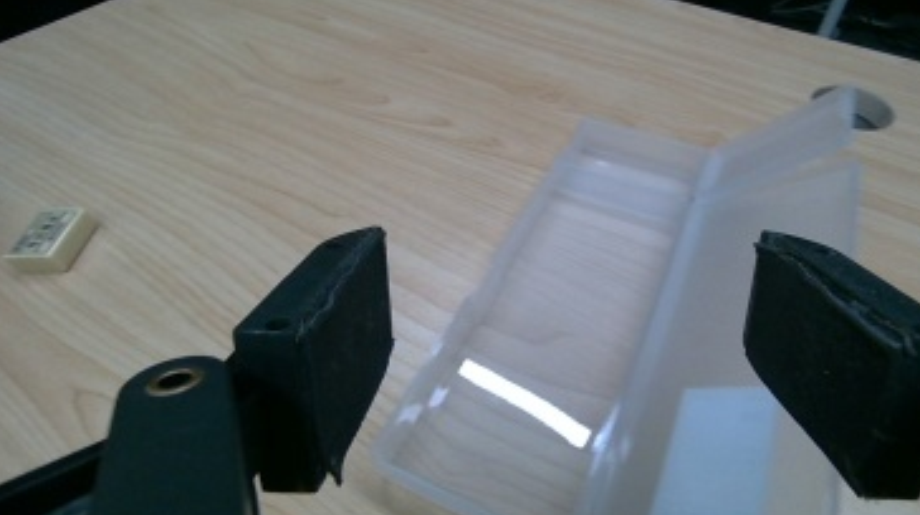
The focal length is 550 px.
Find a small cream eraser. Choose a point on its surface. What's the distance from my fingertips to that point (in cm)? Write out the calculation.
Where the fingertips would meet: pixel (565, 279), depth ≈ 11.2 cm
Small cream eraser: pixel (44, 253), depth ≈ 24.9 cm
Ahead = object depth − fingertip depth = 24.9 − 11.2 = 13.7 cm
Right of the fingertips ≈ -22.7 cm
Down from the fingertips ≈ -0.3 cm
Straight-line distance = √(ahead² + right² + down²) = √(13.7² + (-22.7)² + (-0.3)²) = 26.5 cm
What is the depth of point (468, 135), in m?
0.33
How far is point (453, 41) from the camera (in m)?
0.40
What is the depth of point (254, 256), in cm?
26.6
